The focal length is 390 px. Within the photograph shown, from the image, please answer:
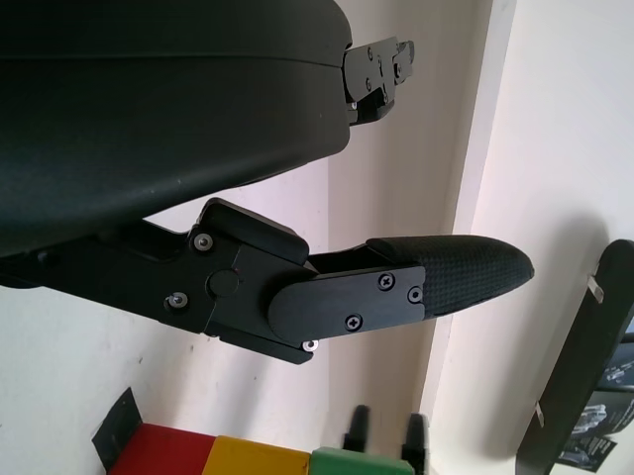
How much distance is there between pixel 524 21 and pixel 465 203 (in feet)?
0.71

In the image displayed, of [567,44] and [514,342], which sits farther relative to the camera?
[514,342]

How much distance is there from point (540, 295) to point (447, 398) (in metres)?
0.27

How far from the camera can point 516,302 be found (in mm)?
604

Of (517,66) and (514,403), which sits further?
(514,403)

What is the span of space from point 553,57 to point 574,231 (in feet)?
0.77

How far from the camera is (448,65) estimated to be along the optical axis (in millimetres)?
474

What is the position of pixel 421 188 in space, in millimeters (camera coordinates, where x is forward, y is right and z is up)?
(562, 154, 69)

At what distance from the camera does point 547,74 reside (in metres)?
0.46

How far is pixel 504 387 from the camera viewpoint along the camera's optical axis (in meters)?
0.69

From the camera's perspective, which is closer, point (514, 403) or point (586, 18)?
point (586, 18)

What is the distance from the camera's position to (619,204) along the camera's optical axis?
1.661 ft

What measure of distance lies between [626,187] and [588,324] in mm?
194

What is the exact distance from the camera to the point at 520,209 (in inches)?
21.10

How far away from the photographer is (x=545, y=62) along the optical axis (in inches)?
17.80

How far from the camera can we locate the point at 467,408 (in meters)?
0.73

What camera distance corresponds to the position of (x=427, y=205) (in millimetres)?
571

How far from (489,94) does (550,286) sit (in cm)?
31.3

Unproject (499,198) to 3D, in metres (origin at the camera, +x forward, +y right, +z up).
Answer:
(0.534, 0.255, 0.052)

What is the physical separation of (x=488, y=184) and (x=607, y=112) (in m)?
0.15

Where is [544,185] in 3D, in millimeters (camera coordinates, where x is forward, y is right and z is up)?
(515, 306, 68)
